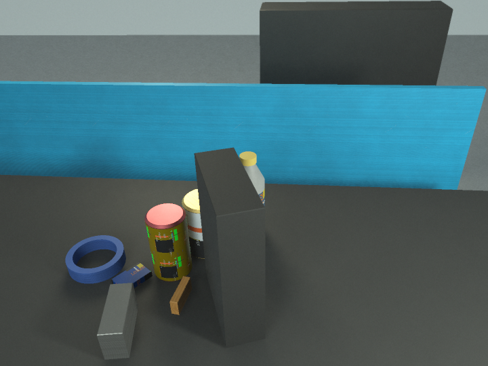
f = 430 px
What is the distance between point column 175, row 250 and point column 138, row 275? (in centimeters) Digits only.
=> 9.1
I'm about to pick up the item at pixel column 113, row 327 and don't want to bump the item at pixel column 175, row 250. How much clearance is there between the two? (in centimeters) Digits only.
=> 6.1
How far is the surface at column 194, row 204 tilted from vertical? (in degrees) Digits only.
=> 90
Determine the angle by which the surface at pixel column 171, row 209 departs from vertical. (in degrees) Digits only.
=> 90
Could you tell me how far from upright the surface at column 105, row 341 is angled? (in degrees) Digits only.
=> 0
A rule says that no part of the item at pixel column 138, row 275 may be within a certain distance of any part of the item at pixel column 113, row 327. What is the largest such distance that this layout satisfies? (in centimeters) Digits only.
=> 2.7
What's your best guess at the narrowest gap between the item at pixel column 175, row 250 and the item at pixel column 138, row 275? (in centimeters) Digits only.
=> 0.5
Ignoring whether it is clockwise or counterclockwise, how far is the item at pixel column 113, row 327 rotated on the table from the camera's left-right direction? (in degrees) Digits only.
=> 86
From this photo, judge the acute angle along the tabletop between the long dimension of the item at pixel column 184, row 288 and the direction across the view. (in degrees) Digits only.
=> 75
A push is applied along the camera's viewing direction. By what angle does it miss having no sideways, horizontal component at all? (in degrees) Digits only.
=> 57
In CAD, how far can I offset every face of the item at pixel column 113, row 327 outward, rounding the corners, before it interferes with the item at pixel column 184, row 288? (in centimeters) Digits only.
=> 5.4
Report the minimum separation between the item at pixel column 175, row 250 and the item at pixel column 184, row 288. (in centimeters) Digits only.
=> 1.8
